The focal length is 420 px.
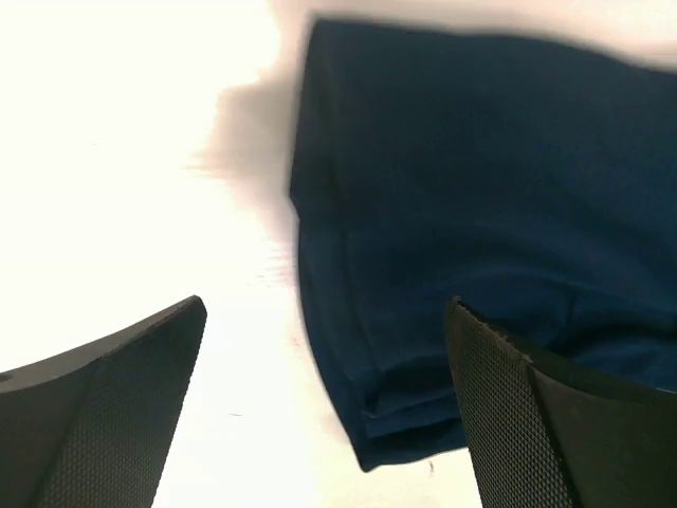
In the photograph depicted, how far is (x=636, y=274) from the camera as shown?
8.71 inches

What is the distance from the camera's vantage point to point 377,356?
9.02 inches

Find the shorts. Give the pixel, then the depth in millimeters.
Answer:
[444,243], 206 millimeters

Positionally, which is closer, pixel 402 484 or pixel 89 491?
pixel 89 491

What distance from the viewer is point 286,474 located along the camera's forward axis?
0.935 feet

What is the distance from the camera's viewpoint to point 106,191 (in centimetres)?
18.5

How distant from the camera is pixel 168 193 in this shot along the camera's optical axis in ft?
0.616

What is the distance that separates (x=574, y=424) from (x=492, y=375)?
1.38 inches

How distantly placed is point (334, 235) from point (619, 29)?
0.487 ft

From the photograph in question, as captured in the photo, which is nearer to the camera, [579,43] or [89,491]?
[89,491]

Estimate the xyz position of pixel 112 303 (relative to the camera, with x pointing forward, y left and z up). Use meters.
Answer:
(0.212, 0.116, -0.023)

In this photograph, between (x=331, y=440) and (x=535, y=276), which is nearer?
(x=535, y=276)

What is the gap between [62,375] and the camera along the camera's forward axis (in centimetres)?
7.9

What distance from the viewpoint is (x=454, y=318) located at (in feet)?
0.443

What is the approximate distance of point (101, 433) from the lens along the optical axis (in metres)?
0.085

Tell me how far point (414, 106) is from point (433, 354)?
13.1 centimetres

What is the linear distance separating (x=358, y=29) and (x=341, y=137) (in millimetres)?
42

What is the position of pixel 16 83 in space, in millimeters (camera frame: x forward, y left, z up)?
(162, 127, 69)
